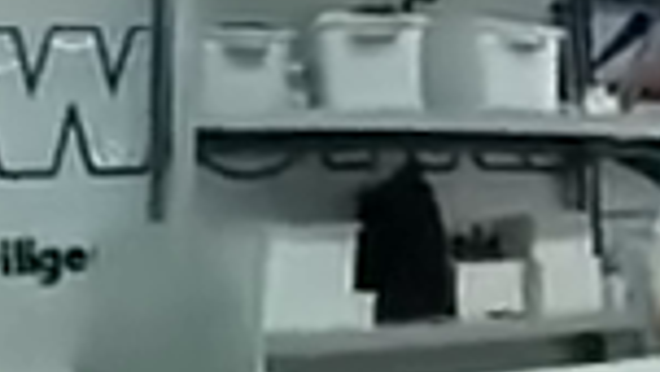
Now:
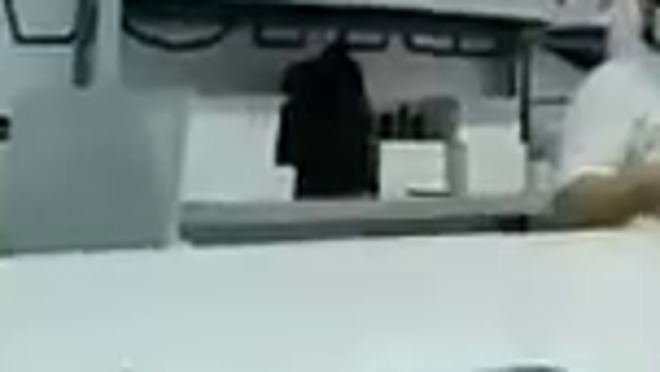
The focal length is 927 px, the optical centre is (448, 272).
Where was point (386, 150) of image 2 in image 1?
[463, 272]
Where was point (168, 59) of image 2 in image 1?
[242, 187]
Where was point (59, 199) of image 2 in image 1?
[142, 339]
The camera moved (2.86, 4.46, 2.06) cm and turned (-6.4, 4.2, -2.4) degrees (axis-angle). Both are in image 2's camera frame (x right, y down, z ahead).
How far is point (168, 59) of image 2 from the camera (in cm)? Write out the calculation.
In image 1: (242, 187)
Lens distortion: too large to triangulate
Estimated depth ≈ 264.9 cm
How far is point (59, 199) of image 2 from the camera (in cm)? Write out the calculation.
In image 1: (142, 339)
Lens distortion: too large to triangulate
Estimated depth ≈ 202.4 cm
